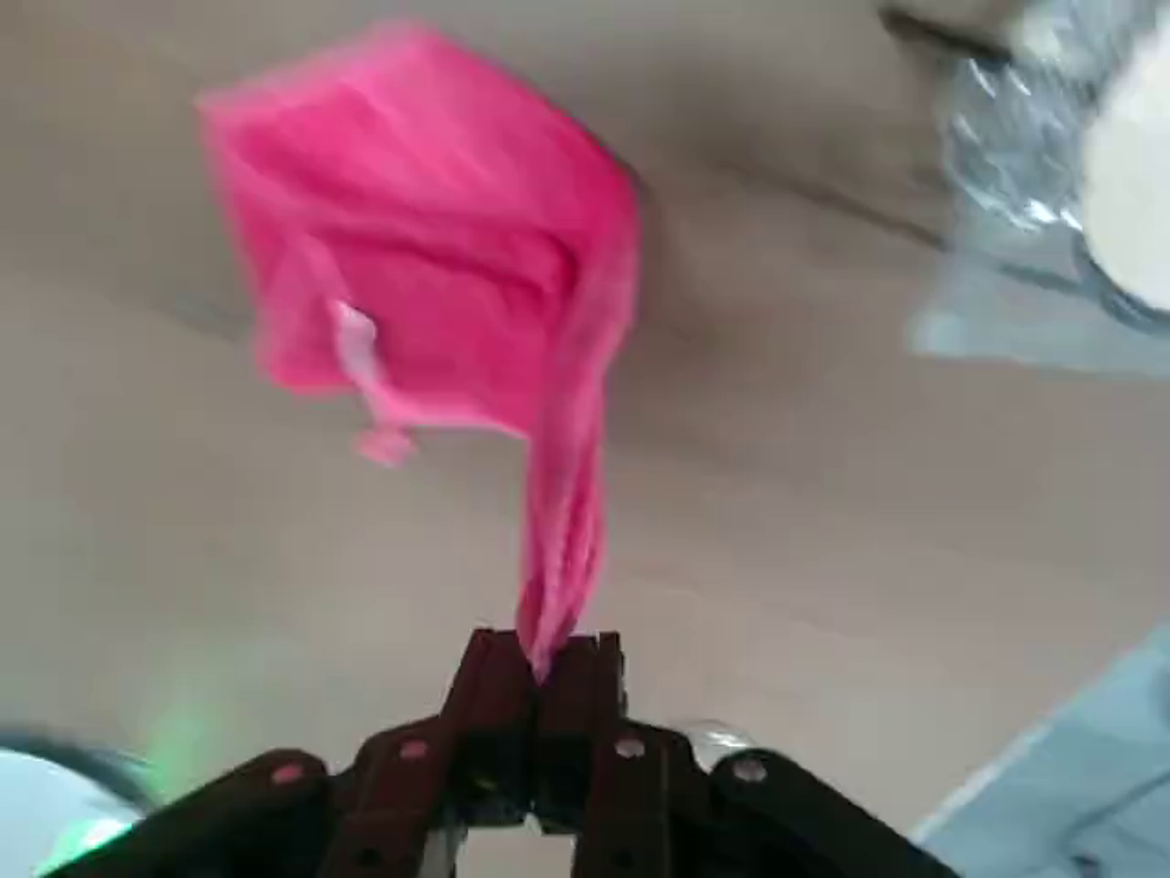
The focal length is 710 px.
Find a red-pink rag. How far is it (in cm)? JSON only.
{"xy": [436, 229], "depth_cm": 29.8}
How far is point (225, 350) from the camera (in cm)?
34.3
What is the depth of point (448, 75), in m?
0.269
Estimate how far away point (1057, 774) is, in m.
1.639
